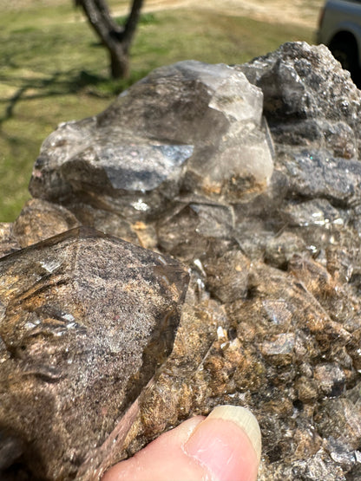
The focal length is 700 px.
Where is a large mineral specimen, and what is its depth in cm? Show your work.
Pixel: (161, 144)
Endpoints: (31, 180), (260, 116)
Size in the image = √((260 - 31)² + (180 - 116)²) = 238 px
Actual size ≈ 5.5 cm
Distance = focal length × actual size / size in the image = 700 × 5.5 / 238 = 16.2 cm
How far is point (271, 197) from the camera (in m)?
0.17
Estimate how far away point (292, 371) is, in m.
0.14
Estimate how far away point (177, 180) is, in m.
0.16
